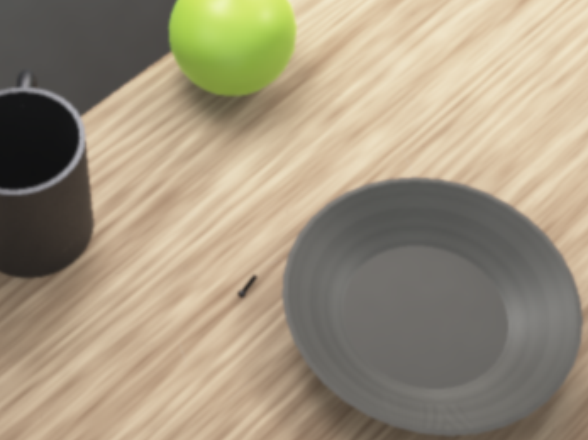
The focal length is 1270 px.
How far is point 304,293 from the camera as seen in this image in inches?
28.66

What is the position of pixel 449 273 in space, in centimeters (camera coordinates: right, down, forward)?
(9.0, 3.1, 75.9)

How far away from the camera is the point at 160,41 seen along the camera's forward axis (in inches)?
48.86

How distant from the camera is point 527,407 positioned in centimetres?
69.3

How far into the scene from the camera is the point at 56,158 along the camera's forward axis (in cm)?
75.6

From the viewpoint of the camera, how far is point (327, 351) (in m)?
0.71

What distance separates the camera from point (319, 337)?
2.350 ft

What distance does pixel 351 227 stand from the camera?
75.9 cm

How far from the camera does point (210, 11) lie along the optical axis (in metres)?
0.77
